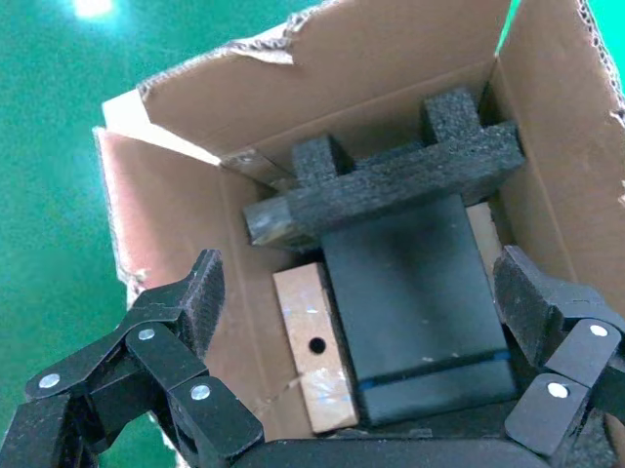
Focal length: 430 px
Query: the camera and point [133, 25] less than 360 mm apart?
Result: No.
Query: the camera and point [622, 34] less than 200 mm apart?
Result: No.
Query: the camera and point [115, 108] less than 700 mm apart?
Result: Yes.
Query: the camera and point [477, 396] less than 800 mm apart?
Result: Yes.
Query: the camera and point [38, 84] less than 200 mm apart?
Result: No.
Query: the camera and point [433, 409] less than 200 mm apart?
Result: No.
